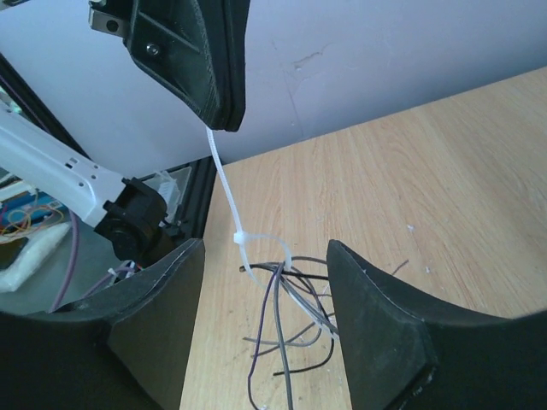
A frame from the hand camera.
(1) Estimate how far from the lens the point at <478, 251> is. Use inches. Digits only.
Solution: 14.8
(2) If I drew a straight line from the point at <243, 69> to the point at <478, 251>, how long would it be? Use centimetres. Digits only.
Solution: 35.1
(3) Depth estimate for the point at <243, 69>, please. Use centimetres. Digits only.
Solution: 15.2
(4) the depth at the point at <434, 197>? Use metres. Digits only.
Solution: 0.457
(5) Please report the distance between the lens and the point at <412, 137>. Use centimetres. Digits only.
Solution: 56.7
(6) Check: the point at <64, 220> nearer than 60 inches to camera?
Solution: yes
